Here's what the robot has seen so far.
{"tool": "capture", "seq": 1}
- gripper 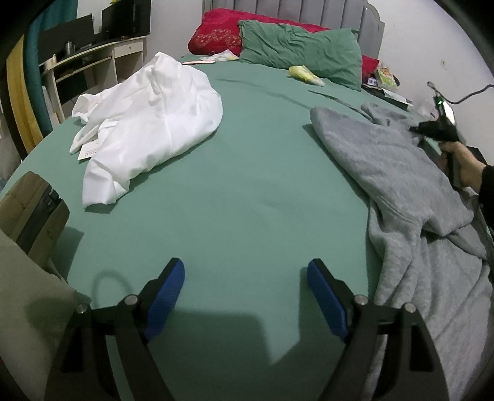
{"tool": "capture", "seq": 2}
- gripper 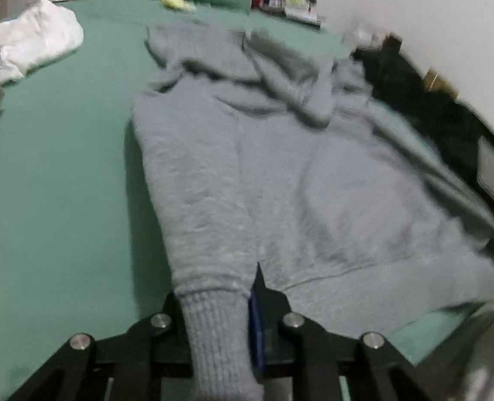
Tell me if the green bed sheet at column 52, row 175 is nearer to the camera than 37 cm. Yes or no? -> yes
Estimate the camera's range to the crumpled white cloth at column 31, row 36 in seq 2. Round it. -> 29 cm
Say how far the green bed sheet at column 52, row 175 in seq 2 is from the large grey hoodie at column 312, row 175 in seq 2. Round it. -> 25 cm
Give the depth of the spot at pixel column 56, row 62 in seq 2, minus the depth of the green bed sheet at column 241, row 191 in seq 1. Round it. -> 15 cm
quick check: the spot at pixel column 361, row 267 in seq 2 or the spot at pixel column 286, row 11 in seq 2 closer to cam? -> the spot at pixel column 361, row 267 in seq 2
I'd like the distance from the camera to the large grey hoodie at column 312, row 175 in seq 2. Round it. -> 27 cm
